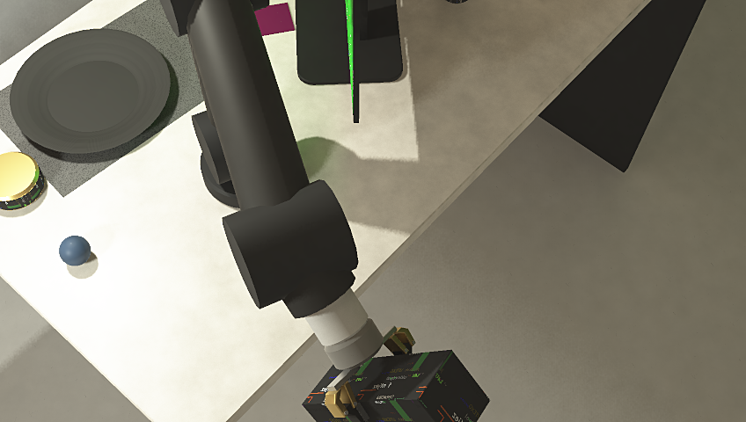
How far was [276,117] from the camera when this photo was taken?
0.997 meters

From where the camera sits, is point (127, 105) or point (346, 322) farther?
point (127, 105)

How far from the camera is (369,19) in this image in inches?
60.10

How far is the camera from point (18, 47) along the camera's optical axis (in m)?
1.946

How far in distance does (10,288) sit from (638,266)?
5.178ft

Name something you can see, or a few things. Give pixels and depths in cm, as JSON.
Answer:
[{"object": "ball", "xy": [75, 251], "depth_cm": 126.2}, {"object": "tile", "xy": [274, 19], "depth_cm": 153.3}]

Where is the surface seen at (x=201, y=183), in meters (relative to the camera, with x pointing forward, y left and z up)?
(1.368, 0.254, 0.041)

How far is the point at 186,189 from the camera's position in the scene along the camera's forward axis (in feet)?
4.469

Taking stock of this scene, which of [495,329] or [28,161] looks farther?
[495,329]

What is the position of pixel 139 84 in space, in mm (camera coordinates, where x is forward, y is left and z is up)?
(1454, 369, 200)

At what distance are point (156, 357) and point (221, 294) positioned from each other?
0.123 m

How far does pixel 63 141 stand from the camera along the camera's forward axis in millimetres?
1384

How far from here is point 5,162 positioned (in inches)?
52.70

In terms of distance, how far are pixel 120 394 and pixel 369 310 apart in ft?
2.032

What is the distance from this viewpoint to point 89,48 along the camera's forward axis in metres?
1.482

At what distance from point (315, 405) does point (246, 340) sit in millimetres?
215

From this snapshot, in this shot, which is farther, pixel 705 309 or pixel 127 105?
pixel 705 309

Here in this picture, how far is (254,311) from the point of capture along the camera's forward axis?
126.3 centimetres
